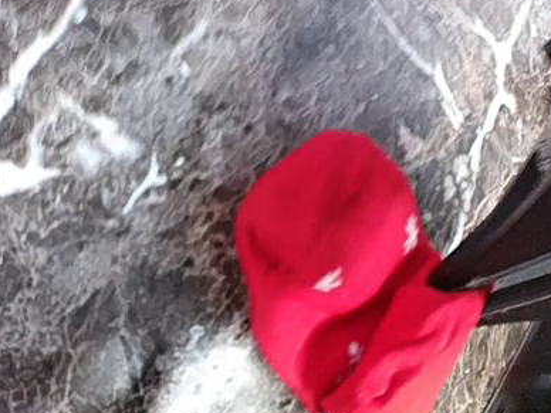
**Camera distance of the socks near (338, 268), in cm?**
14.0

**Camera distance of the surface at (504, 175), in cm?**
22.8

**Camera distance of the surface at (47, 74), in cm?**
11.9

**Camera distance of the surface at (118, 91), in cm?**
13.0

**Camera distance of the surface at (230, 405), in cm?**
14.0

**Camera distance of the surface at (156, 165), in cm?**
13.4

